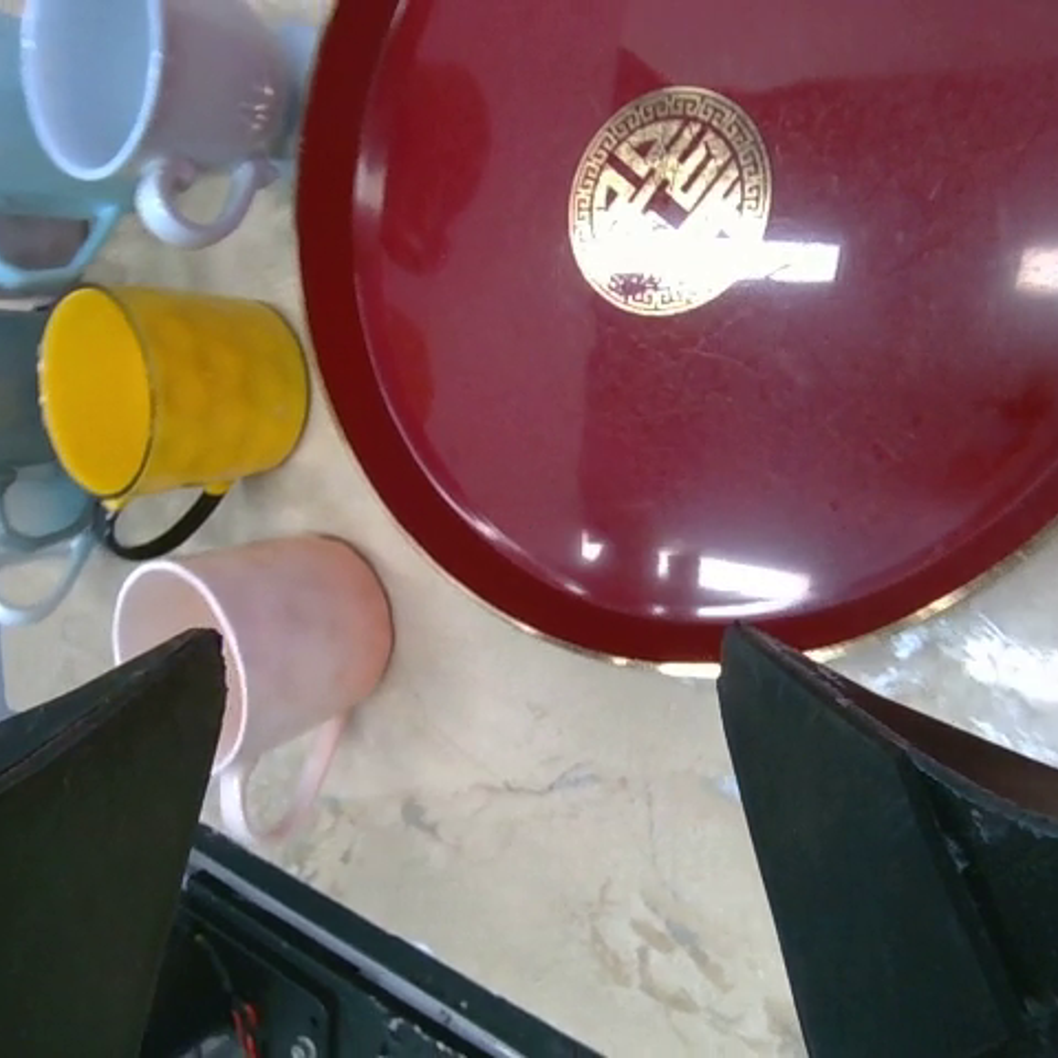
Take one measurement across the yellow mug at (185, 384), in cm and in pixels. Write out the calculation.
Actual size ≈ 11.4 cm
Opposite edges: (57, 456), (287, 329)
Size in the image = √((287 − 57)² + (456 − 329)²) = 263 px
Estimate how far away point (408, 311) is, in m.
0.352
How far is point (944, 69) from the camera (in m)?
0.229
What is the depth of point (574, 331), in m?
0.308
